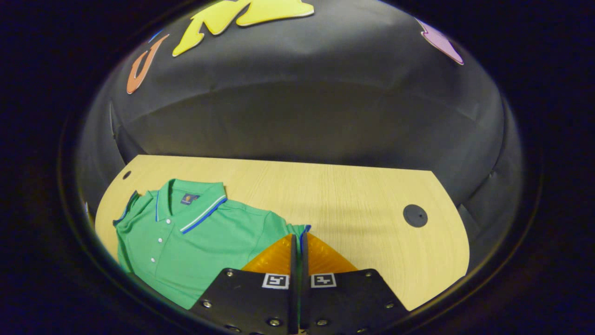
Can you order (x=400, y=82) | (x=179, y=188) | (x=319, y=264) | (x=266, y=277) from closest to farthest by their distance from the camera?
(x=266, y=277)
(x=319, y=264)
(x=400, y=82)
(x=179, y=188)

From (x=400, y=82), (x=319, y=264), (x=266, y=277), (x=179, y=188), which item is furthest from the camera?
(x=179, y=188)

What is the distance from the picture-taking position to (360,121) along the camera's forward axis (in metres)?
0.24

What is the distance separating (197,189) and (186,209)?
5.6cm

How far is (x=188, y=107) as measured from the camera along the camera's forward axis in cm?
24.3

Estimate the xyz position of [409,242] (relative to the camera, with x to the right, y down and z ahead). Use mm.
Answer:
(155, 112, 142)

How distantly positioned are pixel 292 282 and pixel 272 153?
286 mm

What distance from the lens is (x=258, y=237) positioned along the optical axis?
0.18 metres

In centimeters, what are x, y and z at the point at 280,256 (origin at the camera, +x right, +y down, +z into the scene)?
(-1.4, 7.3, 9.5)

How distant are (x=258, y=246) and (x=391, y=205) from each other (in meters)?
0.21

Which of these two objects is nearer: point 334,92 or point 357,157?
point 334,92

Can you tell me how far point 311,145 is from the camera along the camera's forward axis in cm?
29.3

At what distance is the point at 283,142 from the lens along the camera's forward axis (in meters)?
0.29

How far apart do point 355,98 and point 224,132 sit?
0.27 meters

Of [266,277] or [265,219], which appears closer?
[266,277]

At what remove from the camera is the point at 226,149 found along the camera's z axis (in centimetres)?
32.4

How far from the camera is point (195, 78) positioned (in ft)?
0.64

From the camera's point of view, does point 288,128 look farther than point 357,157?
No

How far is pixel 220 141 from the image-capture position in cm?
30.8

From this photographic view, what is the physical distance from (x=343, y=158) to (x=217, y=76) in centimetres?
32.3

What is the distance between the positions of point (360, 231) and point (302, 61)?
296 mm

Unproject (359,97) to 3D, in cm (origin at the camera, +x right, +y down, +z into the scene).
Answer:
(10.2, -14.1, 20.5)

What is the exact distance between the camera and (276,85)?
0.686 feet
